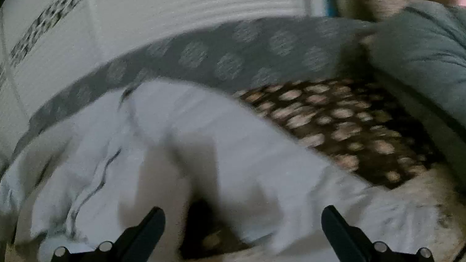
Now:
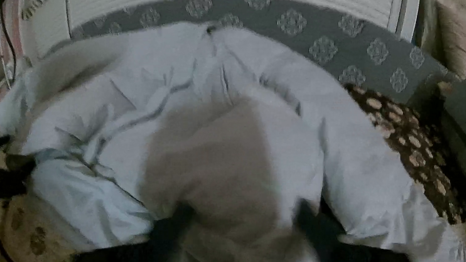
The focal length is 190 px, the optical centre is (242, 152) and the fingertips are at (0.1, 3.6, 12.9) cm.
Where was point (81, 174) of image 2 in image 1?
[67, 243]
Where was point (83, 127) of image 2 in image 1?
[58, 212]
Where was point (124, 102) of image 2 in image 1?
[80, 182]
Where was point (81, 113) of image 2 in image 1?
[54, 202]
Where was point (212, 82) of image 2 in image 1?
[129, 146]
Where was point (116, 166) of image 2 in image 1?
[85, 230]
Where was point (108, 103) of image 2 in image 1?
[69, 187]
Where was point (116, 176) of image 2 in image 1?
[85, 238]
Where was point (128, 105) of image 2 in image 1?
[83, 184]
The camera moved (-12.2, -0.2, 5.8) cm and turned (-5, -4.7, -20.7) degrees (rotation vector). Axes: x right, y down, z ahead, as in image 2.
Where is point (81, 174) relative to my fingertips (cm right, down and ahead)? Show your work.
Match in image 1: (67, 243)
Lens distortion: too large to triangulate
Depth by eye ≈ 16.6 cm
Right of the camera ≈ -19.2 cm
Down from the camera ≈ 2.7 cm
Offset = (right, down, depth) − fingertips = (-19.2, 2.7, 16.6) − (0.1, 3.6, 12.9) = (-19.3, -0.9, 3.7) cm
Between the fingers? no
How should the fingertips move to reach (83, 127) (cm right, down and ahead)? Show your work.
Match in image 1: (58, 212)
Lens distortion: too large to triangulate
Depth by eye ≈ 17.7 cm
Right of the camera ≈ -20.1 cm
Down from the camera ≈ -3.1 cm
Offset = (right, down, depth) − fingertips = (-20.1, -3.1, 17.7) − (0.1, 3.6, 12.9) = (-20.2, -6.7, 4.8) cm
Between the fingers? no
